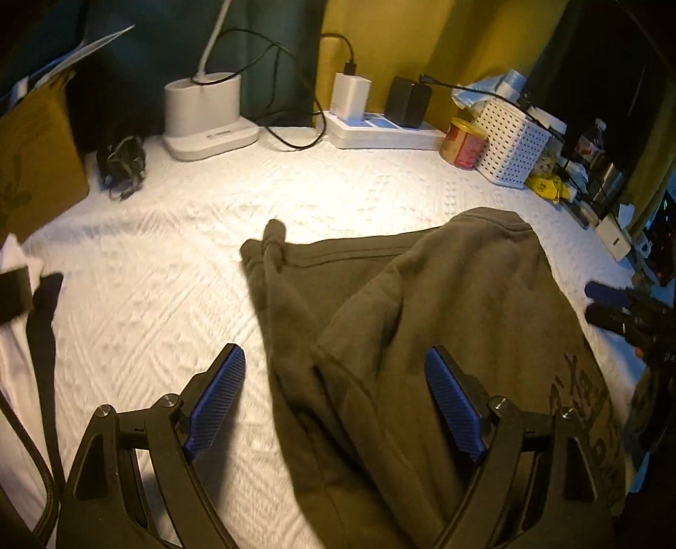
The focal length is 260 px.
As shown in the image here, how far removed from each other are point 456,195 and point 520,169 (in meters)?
0.17

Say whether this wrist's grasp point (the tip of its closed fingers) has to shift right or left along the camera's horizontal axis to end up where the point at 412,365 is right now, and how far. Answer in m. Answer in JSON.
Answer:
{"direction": "right", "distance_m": 0.036}

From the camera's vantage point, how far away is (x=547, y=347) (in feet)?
0.44

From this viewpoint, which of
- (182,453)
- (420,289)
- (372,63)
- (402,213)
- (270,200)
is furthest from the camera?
(372,63)

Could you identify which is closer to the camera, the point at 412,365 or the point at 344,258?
the point at 412,365

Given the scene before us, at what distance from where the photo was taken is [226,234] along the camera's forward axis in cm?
16.0

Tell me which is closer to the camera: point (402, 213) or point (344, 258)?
point (344, 258)

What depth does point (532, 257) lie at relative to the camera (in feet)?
0.59

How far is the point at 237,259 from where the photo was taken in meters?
0.15

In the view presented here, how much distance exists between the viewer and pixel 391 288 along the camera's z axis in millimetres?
128

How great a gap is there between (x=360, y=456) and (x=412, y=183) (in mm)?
250

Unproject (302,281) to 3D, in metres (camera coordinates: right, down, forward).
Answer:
(-0.018, 0.001, 0.139)

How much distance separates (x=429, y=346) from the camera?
0.12m

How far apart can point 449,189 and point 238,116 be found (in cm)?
26.6

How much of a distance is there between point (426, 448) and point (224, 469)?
3.48 inches

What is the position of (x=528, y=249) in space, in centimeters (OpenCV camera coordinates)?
(17.1, -2.6, 18.2)

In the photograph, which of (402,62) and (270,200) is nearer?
(270,200)

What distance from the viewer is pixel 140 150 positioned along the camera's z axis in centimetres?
17.2

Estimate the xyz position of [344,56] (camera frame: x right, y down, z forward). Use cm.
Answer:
(1.0, -26.8, 22.6)

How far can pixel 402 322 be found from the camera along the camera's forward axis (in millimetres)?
125

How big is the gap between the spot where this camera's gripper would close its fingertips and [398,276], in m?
0.05

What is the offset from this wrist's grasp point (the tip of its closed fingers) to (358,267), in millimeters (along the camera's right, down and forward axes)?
(13, -41, 22)

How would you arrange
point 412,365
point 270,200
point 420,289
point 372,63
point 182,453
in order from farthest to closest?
1. point 372,63
2. point 270,200
3. point 420,289
4. point 412,365
5. point 182,453

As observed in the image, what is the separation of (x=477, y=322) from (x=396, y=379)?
0.06 metres

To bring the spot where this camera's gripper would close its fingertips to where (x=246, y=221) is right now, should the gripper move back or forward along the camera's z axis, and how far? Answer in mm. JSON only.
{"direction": "forward", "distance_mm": 41}

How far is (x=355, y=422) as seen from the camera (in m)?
0.08

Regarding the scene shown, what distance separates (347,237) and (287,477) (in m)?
0.15
